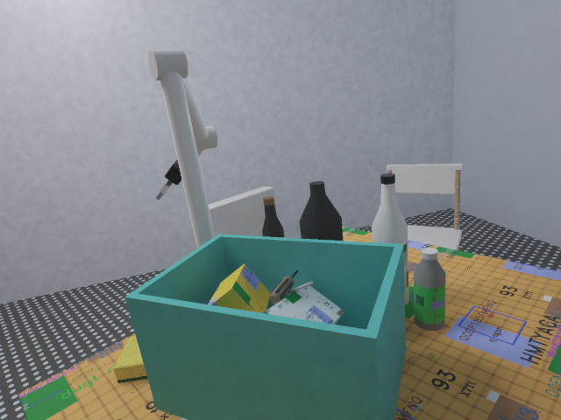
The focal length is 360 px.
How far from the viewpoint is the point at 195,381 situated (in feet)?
1.797

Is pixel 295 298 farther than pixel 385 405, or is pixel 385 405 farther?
pixel 295 298

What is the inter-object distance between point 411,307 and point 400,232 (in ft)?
0.602

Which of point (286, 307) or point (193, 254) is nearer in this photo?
point (286, 307)

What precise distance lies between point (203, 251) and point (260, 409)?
30.9cm

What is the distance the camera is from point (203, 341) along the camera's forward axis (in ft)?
1.673

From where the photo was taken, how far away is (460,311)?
77.5 centimetres

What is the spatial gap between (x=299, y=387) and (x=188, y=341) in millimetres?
175

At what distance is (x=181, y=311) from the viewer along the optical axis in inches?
20.03

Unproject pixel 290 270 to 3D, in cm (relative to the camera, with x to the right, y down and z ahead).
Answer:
(2.0, 12.1, 71.2)

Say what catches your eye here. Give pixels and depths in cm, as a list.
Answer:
- bottle (429, 291): 70.0 cm
- screwdriver (281, 289): 60.9 cm

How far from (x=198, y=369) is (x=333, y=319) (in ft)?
0.768

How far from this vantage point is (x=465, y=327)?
2.368 feet

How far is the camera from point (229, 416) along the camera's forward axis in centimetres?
54.0

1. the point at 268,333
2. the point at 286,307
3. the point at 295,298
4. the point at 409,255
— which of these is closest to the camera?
the point at 268,333

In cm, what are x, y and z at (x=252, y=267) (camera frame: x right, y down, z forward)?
(-5.8, 12.0, 74.9)

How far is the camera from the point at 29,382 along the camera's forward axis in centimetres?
197.1

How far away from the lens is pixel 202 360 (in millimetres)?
524
